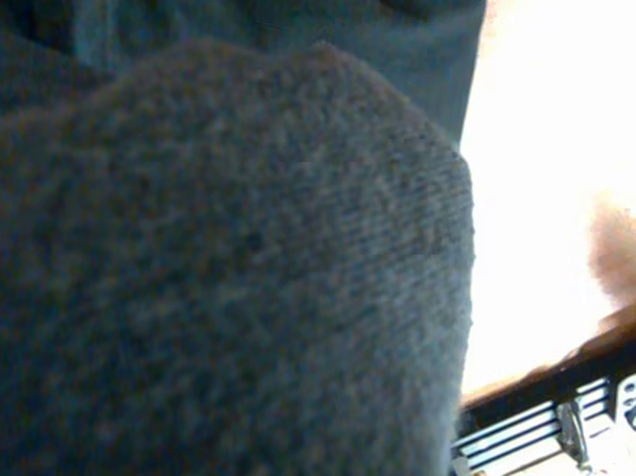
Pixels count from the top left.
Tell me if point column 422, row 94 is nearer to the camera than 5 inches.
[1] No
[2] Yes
[1]
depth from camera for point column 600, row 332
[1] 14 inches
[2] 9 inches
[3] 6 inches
[1]
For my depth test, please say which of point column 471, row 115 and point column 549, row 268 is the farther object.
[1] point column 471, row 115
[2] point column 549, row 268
[2]
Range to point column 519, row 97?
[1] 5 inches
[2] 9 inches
[2]
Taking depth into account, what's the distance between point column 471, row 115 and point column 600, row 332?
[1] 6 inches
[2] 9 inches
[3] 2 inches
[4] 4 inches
[2]
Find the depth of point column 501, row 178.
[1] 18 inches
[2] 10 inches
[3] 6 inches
[2]
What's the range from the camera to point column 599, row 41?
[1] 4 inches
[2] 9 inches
[2]
